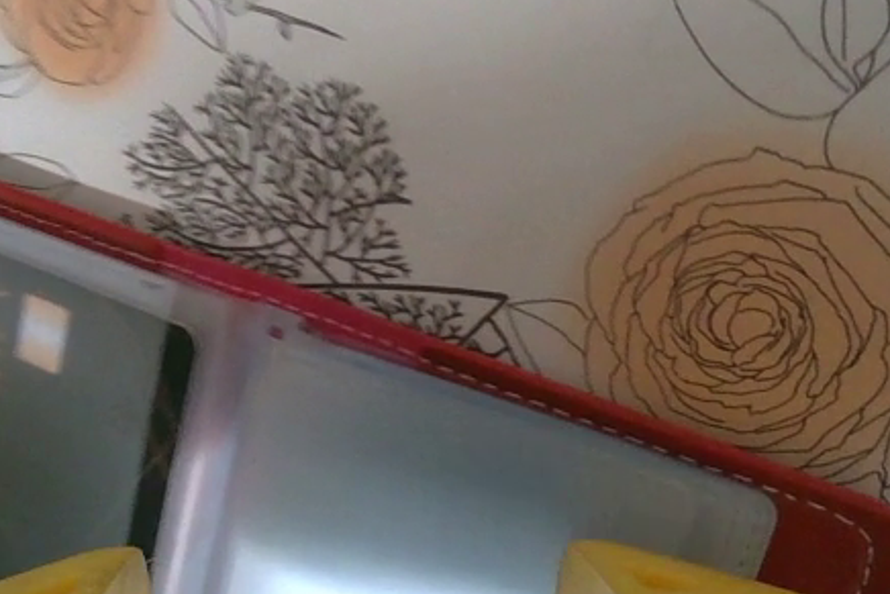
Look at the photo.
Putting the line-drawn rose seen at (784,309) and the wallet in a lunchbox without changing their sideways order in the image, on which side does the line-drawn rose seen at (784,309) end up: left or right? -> right
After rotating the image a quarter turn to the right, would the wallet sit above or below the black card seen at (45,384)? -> below
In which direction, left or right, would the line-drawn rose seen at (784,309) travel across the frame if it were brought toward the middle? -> left
